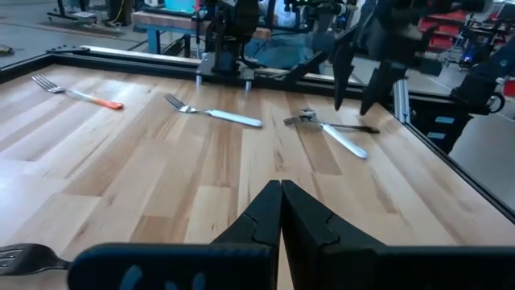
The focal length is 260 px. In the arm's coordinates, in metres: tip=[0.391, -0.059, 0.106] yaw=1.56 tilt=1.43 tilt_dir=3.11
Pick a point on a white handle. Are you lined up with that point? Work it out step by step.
White handle: at (346, 142)
Spot straight below the gripper: below the picture
Gap right in the picture ≈ 0.138 m
Gap up in the picture ≈ 0.275 m
Picture right, in the arm's axes = (cos(yaw), sin(yaw)) = (cos(1.56), sin(1.56)) = (0.011, 1.000)
Picture up, in the arm's axes = (-sin(yaw), cos(yaw)) = (-1.000, 0.011)
Move = gap right · picture right + gap up · picture up = 0.138 · (0.011, 1.000) + 0.275 · (-1.000, 0.011) = (-0.273, 0.141) m
Goal = tip + move = (0.391, -0.059) + (-0.273, 0.141) = (0.118, 0.082) m
Length of the move = √((-0.273)² + 0.141²) = 0.307 m
Lined up (within 0.02 m)? 0.307 ≥ 0.02, so no
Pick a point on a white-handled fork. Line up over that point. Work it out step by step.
White-handled fork: at (187, 109)
Spot straight below the gripper: below the picture
Gap right in the picture ≈ -0.123 m
Gap up in the picture ≈ 0.333 m
Picture right, in the arm's axes = (cos(yaw), sin(yaw)) = (cos(1.56), sin(1.56)) = (0.011, 1.000)
Picture up, in the arm's axes = (-sin(yaw), cos(yaw)) = (-1.000, 0.011)
Move = gap right · picture right + gap up · picture up = -0.123 · (0.011, 1.000) + 0.333 · (-1.000, 0.011) = (-0.334, -0.119) m
Goal = tip + move = (0.391, -0.059) + (-0.334, -0.119) = (0.057, -0.178) m
Length of the move = √((-0.334)² + (-0.119)²) = 0.355 m
Lined up already (within 0.02 m)? 0.355 ≥ 0.02, so no
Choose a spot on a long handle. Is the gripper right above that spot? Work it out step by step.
Long handle: at (111, 105)
Spot straight below the gripper: below the picture
Gap right in the picture ≈ -0.240 m
Gap up in the picture ≈ 0.312 m
Picture right, in the arm's axes = (cos(yaw), sin(yaw)) = (cos(1.56), sin(1.56)) = (0.011, 1.000)
Picture up, in the arm's axes = (-sin(yaw), cos(yaw)) = (-1.000, 0.011)
Move = gap right · picture right + gap up · picture up = -0.240 · (0.011, 1.000) + 0.312 · (-1.000, 0.011) = (-0.315, -0.237) m
Goal = tip + move = (0.391, -0.059) + (-0.315, -0.237) = (0.076, -0.296) m
Length of the move = √((-0.315)² + (-0.237)²) = 0.394 m
Lined up (within 0.02 m)? 0.394 ≥ 0.02, so no
